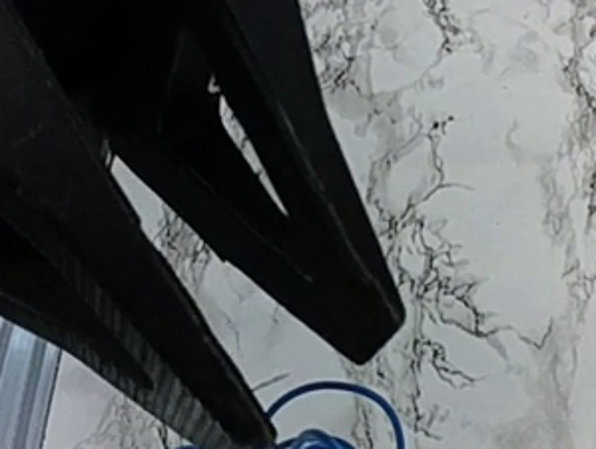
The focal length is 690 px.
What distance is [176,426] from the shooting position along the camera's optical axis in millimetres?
93

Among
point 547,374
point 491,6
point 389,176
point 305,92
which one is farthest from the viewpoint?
point 491,6

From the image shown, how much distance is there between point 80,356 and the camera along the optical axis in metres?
0.102

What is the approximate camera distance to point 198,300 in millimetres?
371

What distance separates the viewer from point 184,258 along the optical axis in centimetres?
39.0

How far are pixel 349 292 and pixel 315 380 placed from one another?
23.2 cm

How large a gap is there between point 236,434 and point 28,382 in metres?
0.324

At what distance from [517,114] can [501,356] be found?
0.158 metres

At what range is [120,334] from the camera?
8.8 cm

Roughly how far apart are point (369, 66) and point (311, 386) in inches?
8.85

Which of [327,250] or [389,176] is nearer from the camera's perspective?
[327,250]

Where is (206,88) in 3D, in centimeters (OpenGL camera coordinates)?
(-1.7, 2.5, -12.7)

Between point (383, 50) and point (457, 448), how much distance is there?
0.275m

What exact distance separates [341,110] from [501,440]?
231 millimetres

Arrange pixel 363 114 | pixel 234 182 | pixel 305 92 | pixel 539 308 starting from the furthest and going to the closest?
pixel 363 114
pixel 539 308
pixel 234 182
pixel 305 92

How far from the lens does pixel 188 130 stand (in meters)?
0.131

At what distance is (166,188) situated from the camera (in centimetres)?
13.2

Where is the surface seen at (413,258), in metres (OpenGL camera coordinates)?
(0.059, -0.017, -0.351)

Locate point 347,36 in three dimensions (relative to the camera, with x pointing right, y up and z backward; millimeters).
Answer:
(34, 132, -474)

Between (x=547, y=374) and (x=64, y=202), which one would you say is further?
(x=547, y=374)

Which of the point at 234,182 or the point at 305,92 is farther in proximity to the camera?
the point at 234,182

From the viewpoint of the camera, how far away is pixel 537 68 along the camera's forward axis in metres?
0.412

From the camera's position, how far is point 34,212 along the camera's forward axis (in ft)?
0.253
